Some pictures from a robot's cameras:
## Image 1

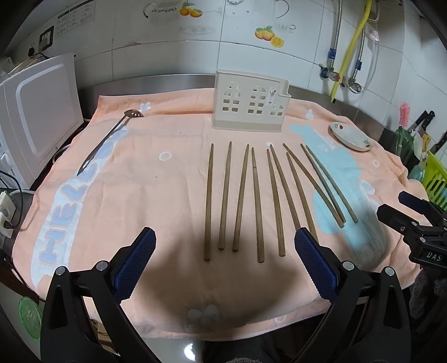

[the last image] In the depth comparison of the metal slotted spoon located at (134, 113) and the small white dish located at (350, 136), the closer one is the metal slotted spoon.
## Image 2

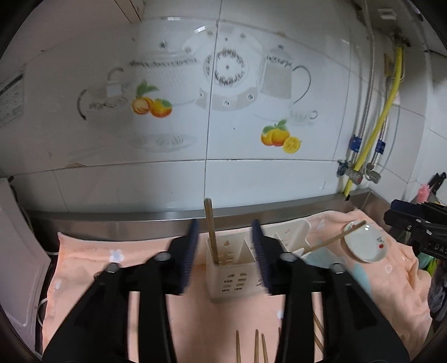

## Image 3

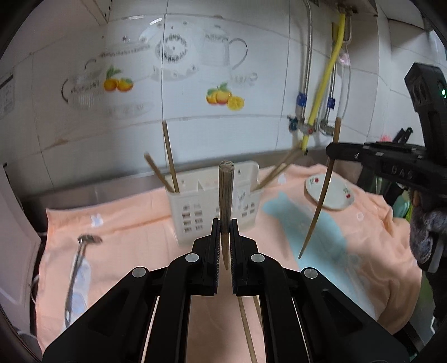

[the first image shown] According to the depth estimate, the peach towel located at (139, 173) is 0.264m from the camera.
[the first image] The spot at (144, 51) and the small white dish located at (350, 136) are 0.757m apart.
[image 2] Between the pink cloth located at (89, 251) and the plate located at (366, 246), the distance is 0.778m.
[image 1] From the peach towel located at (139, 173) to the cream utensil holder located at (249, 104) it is 0.284m.
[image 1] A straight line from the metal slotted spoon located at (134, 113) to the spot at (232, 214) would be 0.366m long.
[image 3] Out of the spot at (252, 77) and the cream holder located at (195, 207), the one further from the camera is the spot at (252, 77).
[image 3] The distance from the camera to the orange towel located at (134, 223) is 0.361m.
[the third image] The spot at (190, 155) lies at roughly 0.415m from the camera.
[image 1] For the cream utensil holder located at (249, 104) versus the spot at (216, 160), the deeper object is the cream utensil holder located at (249, 104).
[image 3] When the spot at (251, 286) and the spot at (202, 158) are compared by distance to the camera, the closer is the spot at (251, 286).
